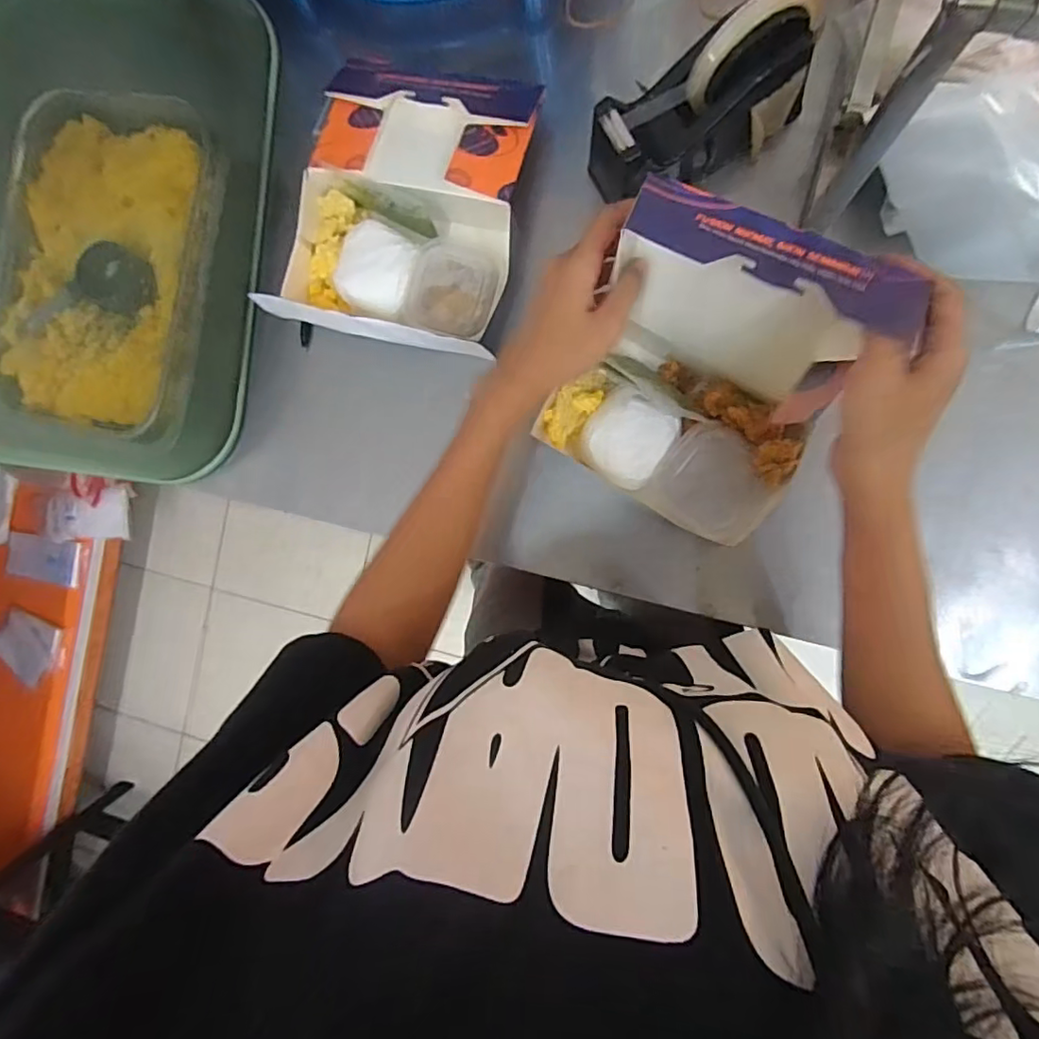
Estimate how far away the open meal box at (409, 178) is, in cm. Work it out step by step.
Opposite edges: (420, 74), (370, 340)
Actual span ~ 23.2 cm
Apparent span = sqrt((420 - 370)**2 + (340 - 74)**2) = 271 px
Focal length ~ 580 px
Depth = focal length * actual span / apparent span = 580 * 23.2 / 271 = 49.7 cm
